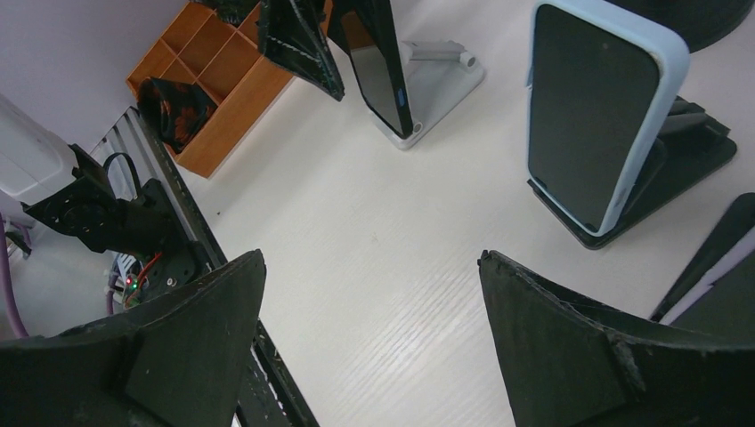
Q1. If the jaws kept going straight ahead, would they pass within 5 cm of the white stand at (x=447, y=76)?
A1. No

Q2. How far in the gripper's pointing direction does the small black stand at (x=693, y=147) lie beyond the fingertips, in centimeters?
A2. 11.9 cm

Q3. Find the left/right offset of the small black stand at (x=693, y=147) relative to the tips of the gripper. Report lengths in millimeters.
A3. 219 mm right

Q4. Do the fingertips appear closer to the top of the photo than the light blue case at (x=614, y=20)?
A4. No

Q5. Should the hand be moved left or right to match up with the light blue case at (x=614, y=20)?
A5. Right

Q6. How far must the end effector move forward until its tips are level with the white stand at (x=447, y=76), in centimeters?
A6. 26.0 cm

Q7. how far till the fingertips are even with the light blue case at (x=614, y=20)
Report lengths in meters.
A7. 0.075 m

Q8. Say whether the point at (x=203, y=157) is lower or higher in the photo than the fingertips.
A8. Higher

